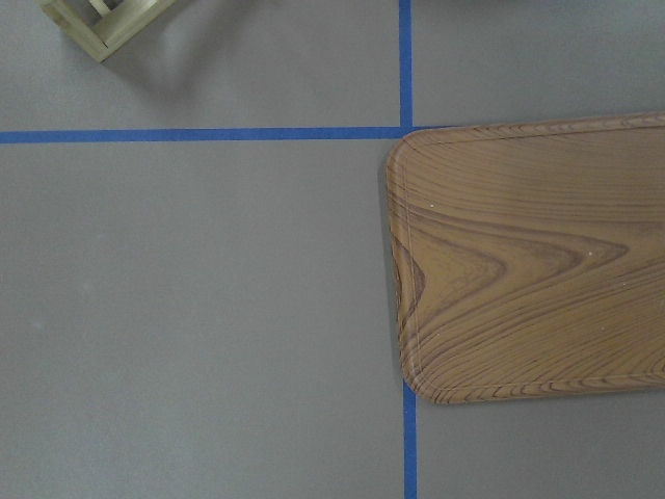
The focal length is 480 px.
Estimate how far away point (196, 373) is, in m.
0.388
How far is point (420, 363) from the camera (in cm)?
37.3
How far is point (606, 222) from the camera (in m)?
0.376
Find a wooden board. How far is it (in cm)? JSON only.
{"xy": [527, 228], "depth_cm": 37.6}
